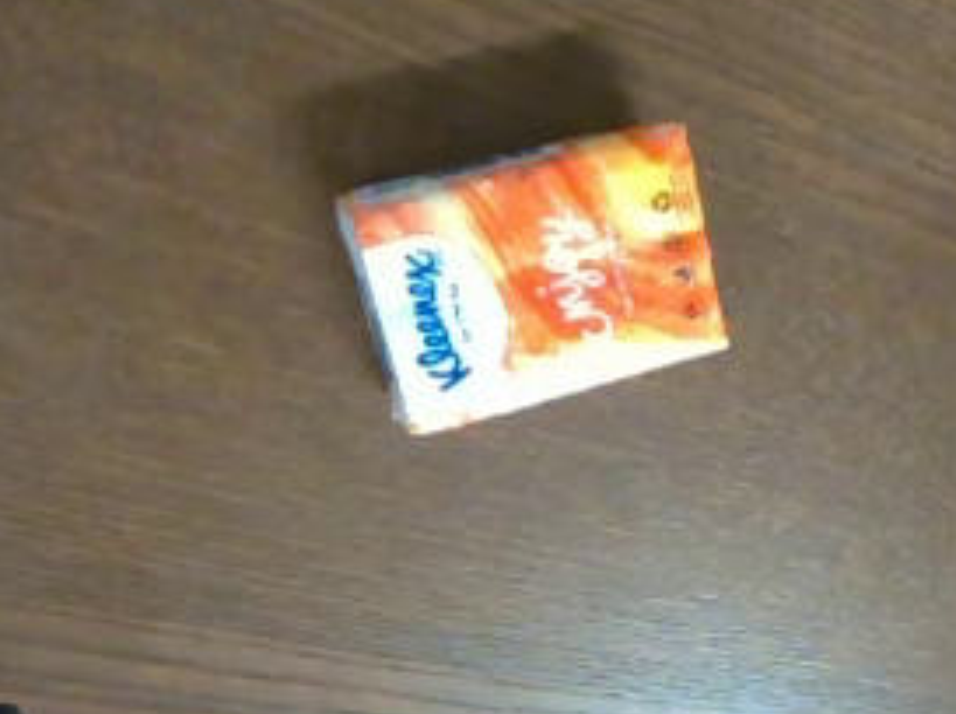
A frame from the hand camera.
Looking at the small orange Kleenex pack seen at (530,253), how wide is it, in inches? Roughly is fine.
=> 2 inches
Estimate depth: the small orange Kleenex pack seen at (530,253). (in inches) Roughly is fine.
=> 9 inches
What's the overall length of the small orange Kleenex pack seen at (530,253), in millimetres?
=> 74 millimetres
